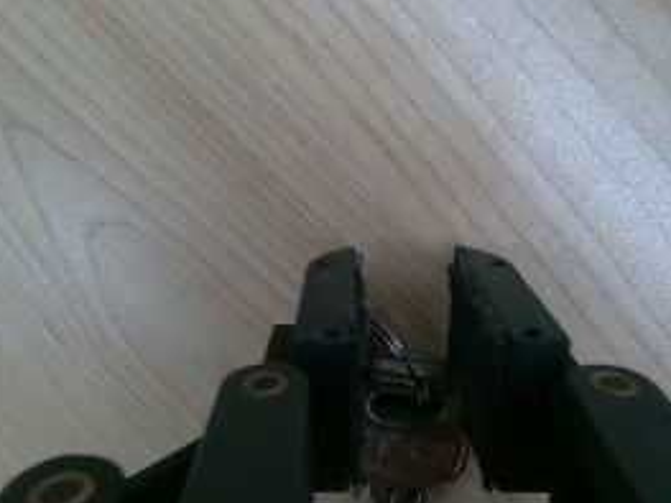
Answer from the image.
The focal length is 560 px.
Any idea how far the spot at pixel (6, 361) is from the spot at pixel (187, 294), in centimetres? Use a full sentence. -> From the spot at pixel (6, 361) to the spot at pixel (187, 294) it is 4.6 centimetres.
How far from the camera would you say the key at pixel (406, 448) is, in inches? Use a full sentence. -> Along the camera's viewing axis, the key at pixel (406, 448) is 3.5 inches out.
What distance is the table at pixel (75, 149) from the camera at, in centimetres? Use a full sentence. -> Measured from the camera, the table at pixel (75, 149) is 11.9 centimetres away.
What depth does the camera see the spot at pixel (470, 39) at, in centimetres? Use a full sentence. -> The z-distance from the camera to the spot at pixel (470, 39) is 10.4 centimetres.
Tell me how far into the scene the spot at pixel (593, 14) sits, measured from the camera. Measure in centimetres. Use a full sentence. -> The spot at pixel (593, 14) lies at roughly 10.0 centimetres from the camera.
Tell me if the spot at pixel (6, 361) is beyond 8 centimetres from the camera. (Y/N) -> Y
